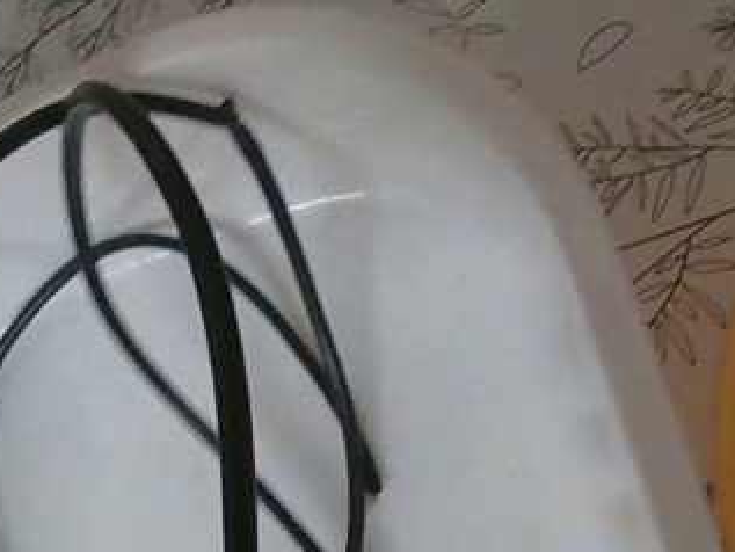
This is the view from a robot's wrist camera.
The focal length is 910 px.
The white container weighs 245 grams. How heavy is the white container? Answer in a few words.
245 grams

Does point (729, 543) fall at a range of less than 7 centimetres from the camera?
no

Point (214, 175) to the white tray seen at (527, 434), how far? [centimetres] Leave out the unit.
7.6

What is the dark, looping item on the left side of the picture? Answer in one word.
Cable

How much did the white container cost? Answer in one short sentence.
The photo doesn't show what the white container cost.

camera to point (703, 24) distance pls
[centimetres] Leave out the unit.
17.0

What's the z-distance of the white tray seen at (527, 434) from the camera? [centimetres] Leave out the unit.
16.9

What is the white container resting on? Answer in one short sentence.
The white container is resting on a surface with a leafy branch pattern.

